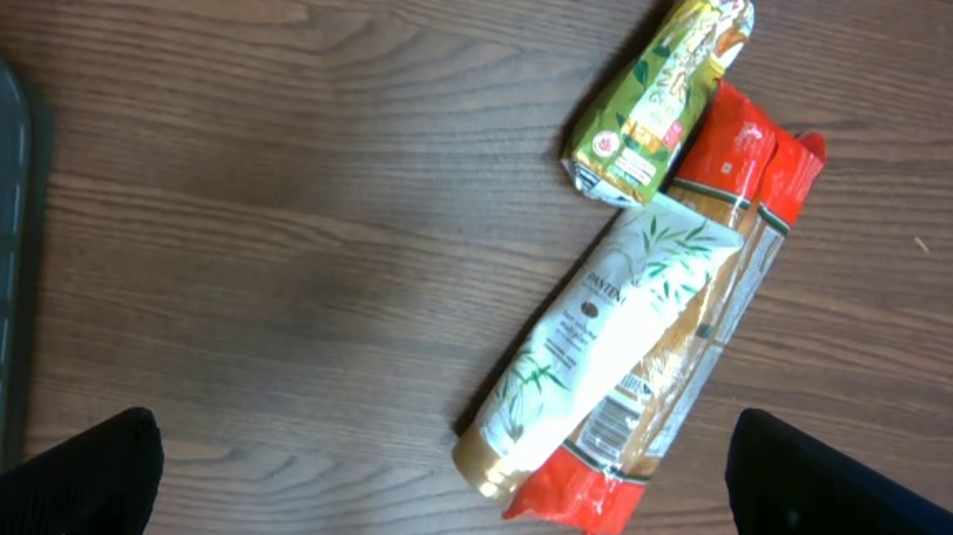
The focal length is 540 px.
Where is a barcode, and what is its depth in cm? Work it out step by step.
Location: (611, 421)
Edges: (595, 459), (622, 404)
Apparent span = √((622 - 595)² + (459 - 404)²) = 61 px
Real span ≈ 3.9 cm
Depth = focal length · real span / apparent span = 540 · 3.9 / 61 = 34.5 cm
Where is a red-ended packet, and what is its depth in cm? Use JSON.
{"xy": [749, 173], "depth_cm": 30.8}
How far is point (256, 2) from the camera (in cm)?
31.7
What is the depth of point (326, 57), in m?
0.325
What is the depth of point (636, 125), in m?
0.304
